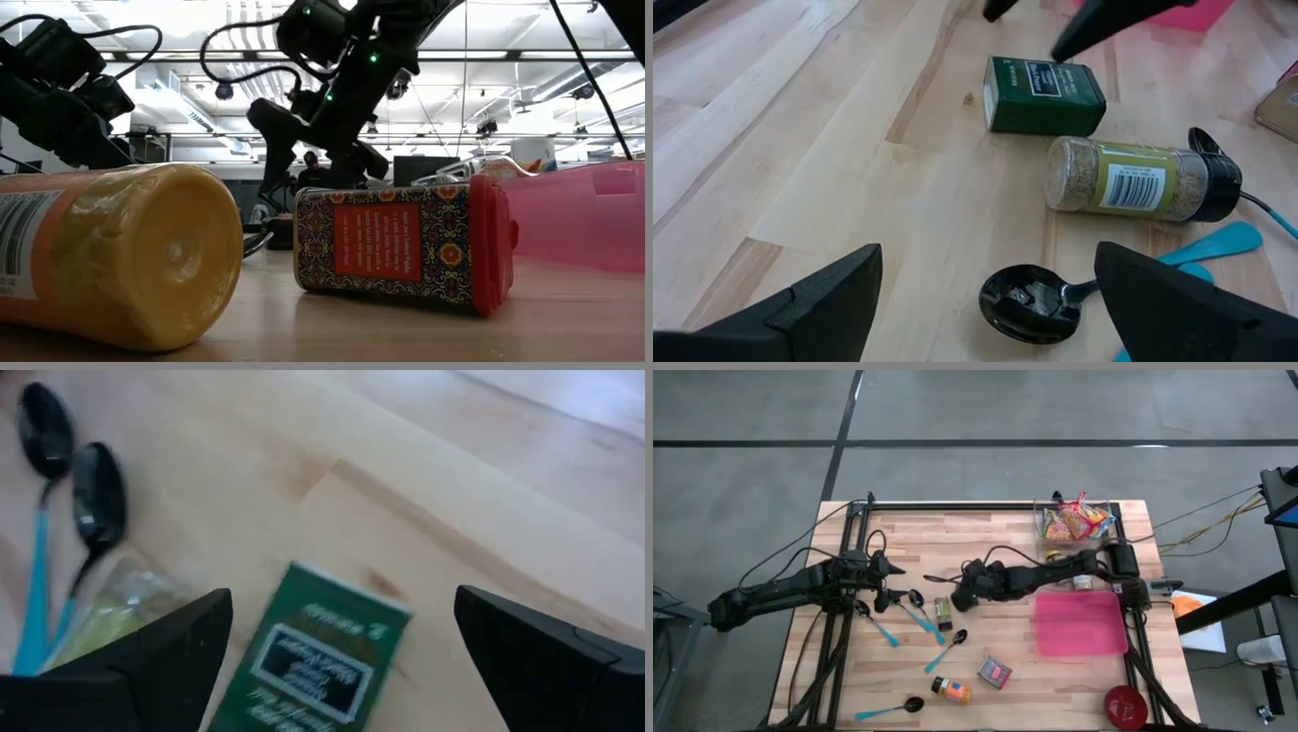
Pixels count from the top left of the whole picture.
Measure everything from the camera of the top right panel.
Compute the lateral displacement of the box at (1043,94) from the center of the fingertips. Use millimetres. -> 49 mm right to line up with the box at (1043,94).
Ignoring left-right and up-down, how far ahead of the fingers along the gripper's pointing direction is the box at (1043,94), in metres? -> 0.157 m in the pointing direction.
